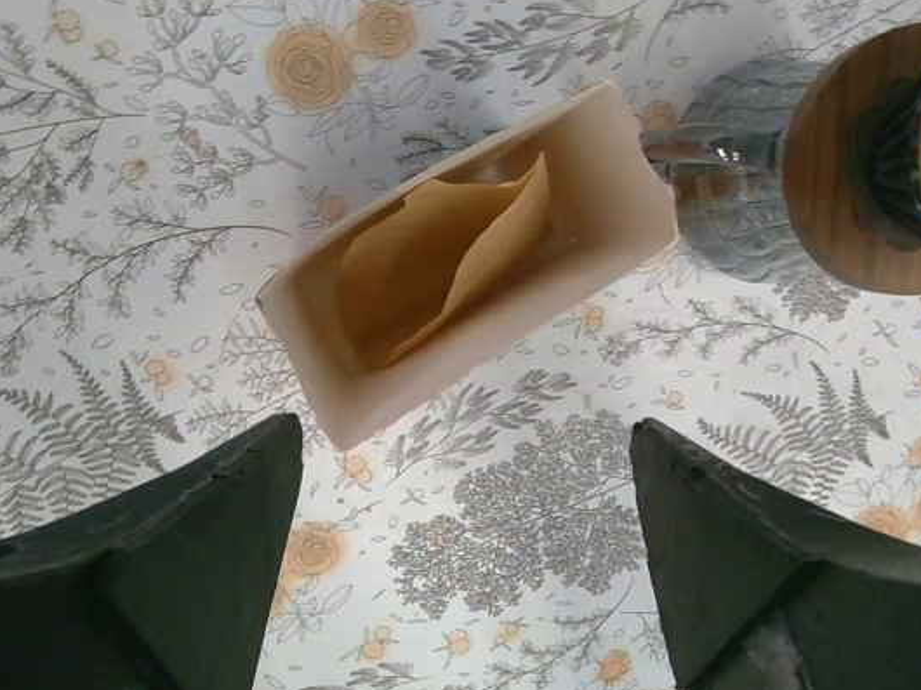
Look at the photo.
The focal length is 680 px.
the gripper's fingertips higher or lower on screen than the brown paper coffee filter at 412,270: lower
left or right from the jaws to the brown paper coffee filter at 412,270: left
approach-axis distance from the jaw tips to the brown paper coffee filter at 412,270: 5.6 in
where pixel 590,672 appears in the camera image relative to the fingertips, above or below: below
